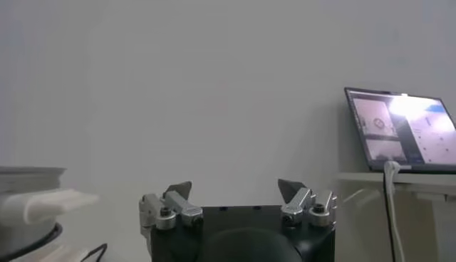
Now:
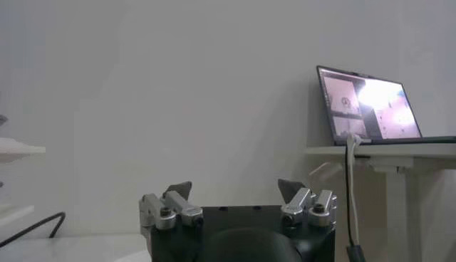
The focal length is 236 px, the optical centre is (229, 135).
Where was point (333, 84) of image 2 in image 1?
[364, 105]
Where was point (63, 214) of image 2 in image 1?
[104, 246]
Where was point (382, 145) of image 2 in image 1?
[425, 174]
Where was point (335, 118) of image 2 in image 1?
[368, 141]
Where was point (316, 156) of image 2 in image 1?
[351, 182]
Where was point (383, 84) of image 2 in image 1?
[419, 101]
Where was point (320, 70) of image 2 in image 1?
[348, 91]
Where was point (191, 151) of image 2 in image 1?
[222, 180]
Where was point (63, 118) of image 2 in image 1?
[104, 154]
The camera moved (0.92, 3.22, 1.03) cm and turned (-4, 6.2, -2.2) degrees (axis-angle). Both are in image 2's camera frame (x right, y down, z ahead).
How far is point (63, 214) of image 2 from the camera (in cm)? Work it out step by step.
Same point in image 1: (104, 246)
Lens distortion: small
Without the rotation = (104, 246) rotated by (4, -6.2, 2.2) degrees = (70, 228)
Disparity in y = 228 - 214 = 14 px
Pixels from centre = 228 - 135 = 93 px
Depth = (focal length * move down - pixels from centre * move ahead) / disparity = (236 * 3.22 - 93 * 1.03) / 14 = (759.92 - 95.79) / 14 = 664.13 / 14 = 47.4 cm
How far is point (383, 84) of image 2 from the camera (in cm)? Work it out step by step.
Same point in image 1: (419, 101)
Lens distortion: small
Without the rotation = (419, 101) rotated by (4, -6.2, 2.2) degrees = (383, 94)
Disparity in y = 94 - 84 = 10 px
Pixels from centre = 94 - 135 = -41 px
Depth = (focal length * move down - pixels from centre * move ahead) / disparity = (236 * 3.22 - (-41) * 1.03) / 10 = (759.92 - (-42.23)) / 10 = 802.15 / 10 = 80.2 cm
